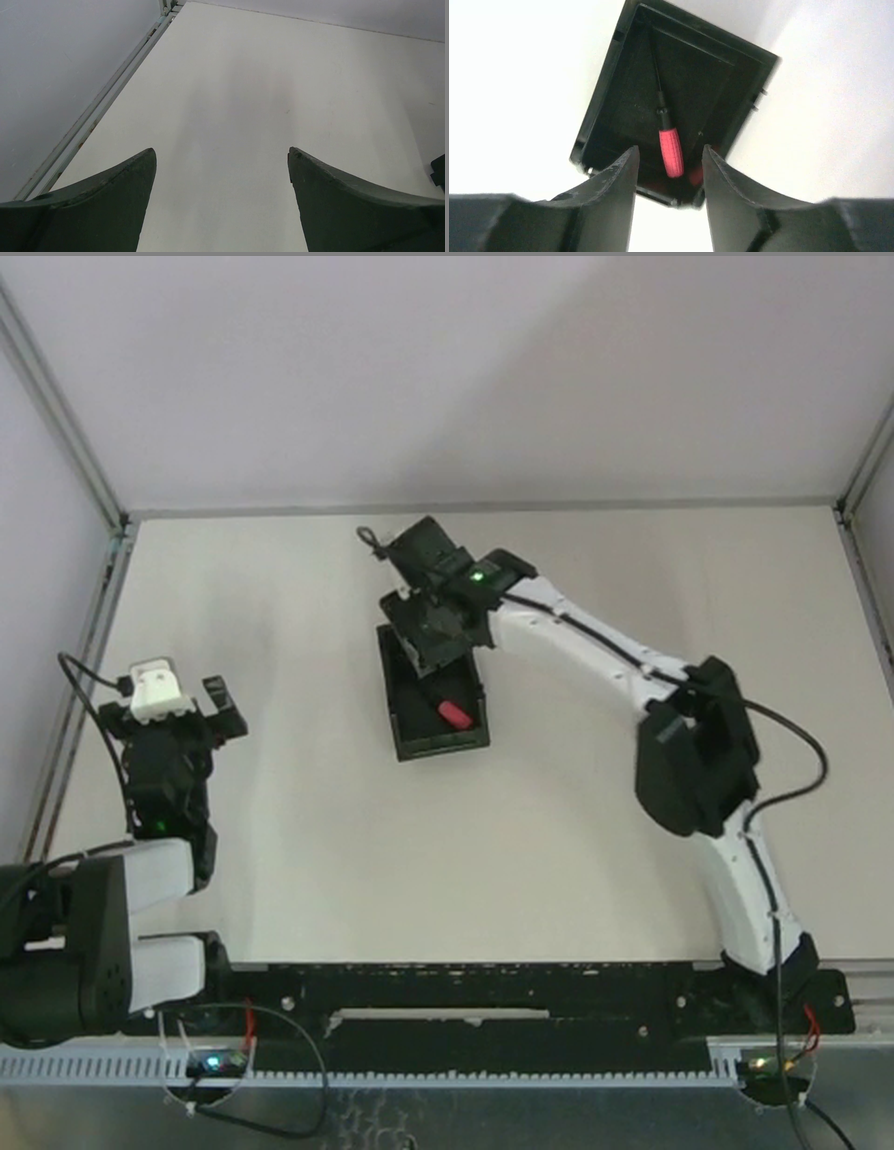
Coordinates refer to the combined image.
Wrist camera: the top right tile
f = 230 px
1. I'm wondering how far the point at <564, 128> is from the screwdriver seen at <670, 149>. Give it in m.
0.122 meters.
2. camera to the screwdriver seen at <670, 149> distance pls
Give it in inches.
9.6 inches.
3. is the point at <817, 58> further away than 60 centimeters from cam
No.
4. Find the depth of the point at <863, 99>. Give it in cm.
26.8 centimeters.
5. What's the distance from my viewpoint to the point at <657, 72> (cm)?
23.5 centimeters.
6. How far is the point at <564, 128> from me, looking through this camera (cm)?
25.3 centimeters.
